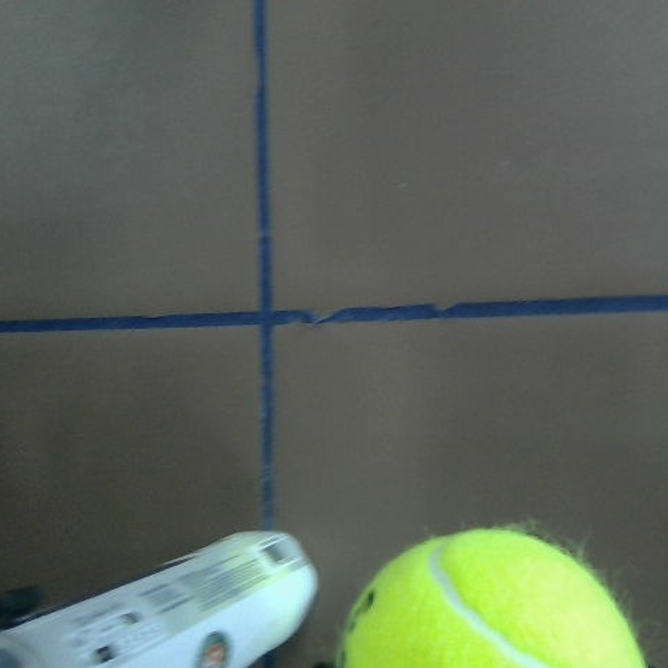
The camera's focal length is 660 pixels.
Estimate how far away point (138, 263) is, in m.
0.504
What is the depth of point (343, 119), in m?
0.455
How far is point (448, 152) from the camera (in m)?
0.430
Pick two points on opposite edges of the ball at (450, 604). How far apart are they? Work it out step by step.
Physical span ≈ 5.8 cm
Edge pixels: (355, 604), (616, 604)
Apparent span = 616 - 355 = 261 px
